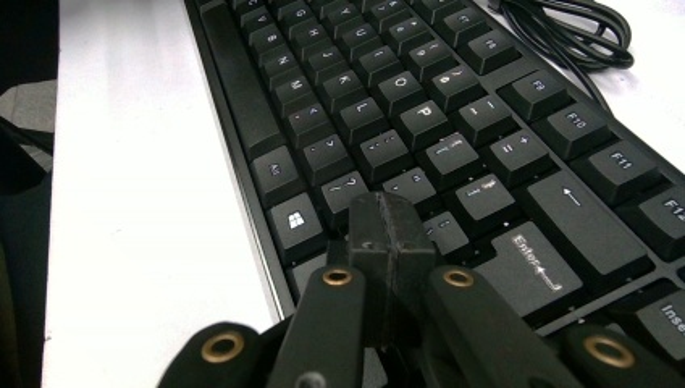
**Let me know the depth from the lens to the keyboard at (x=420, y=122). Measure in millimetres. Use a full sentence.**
Seen from the camera, the keyboard at (x=420, y=122) lies at a depth of 128 mm.

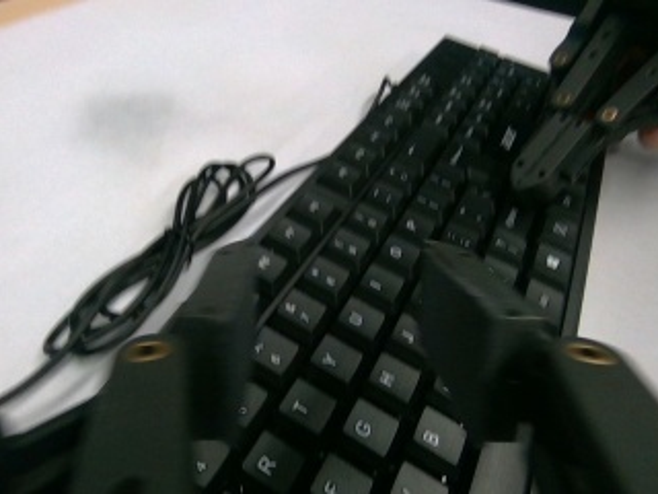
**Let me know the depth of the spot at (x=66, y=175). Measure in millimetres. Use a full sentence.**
Seen from the camera, the spot at (x=66, y=175) lies at a depth of 215 mm.

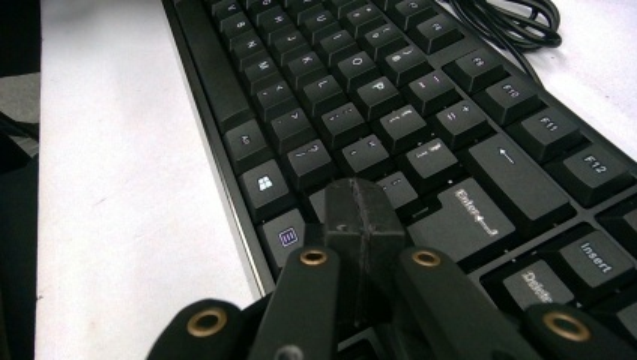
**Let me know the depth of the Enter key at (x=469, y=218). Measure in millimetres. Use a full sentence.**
Seen from the camera, the Enter key at (x=469, y=218) lies at a depth of 103 mm.

